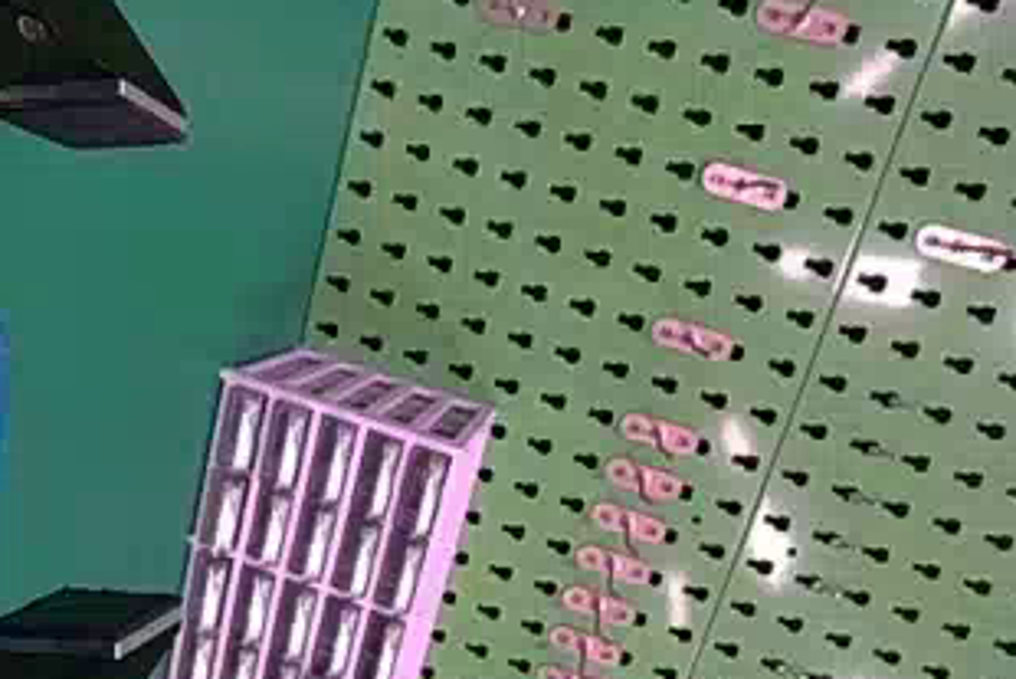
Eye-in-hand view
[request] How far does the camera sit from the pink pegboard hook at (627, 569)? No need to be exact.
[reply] 73 cm.
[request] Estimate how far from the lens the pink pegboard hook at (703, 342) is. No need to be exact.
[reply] 68 cm.
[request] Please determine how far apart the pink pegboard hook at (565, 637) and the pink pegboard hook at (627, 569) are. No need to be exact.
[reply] 11 cm.
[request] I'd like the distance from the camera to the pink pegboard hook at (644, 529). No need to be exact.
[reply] 72 cm.
